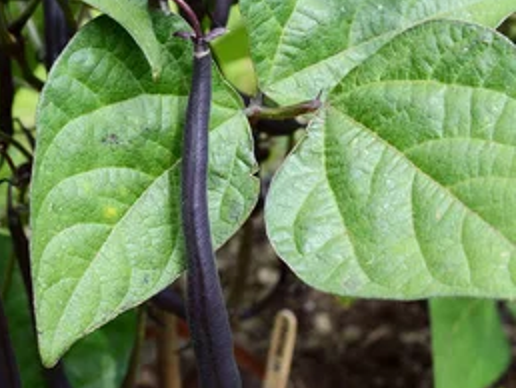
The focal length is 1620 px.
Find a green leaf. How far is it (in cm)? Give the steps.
Location: (121, 181)
Edge pixels: (53, 361), (165, 17)
Span in pixels = √((165 − 53)² + (361 − 17)²) = 362 px
True span ≈ 11.4 cm
Depth = focal length × true span / span in pixels = 1620 × 11.4 / 362 = 51.0 cm
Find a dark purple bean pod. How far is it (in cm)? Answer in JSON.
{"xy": [207, 277], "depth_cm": 49.8}
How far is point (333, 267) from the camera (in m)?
0.500
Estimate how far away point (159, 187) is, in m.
0.516
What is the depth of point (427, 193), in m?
0.505
